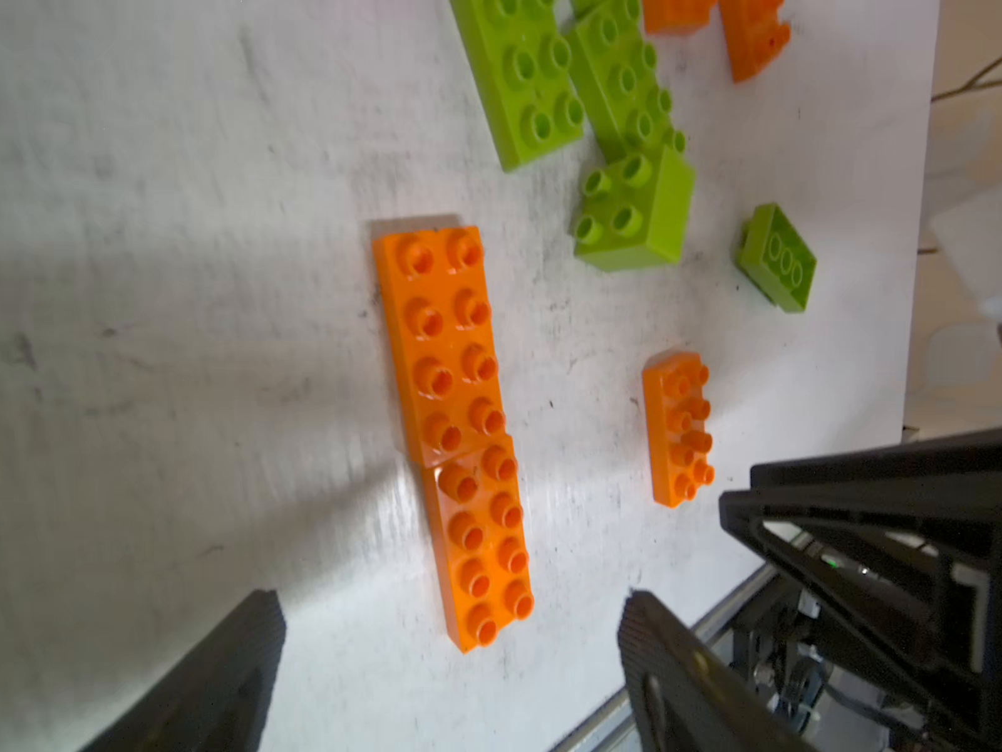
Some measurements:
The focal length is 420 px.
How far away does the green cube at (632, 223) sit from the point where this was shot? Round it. Approximately 13 centimetres
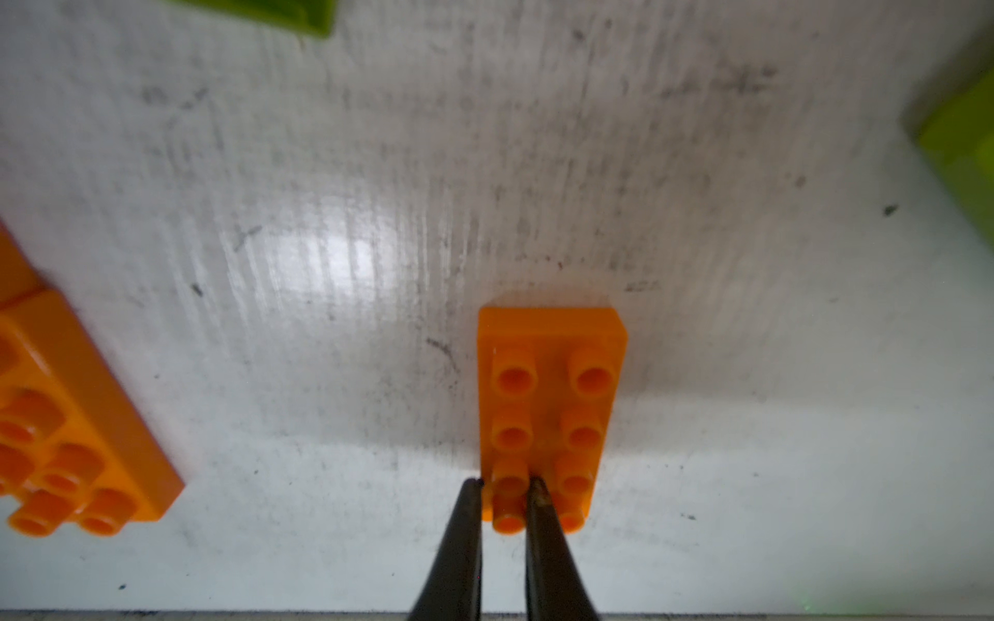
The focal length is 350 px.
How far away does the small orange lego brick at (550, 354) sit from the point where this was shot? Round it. Approximately 8 centimetres
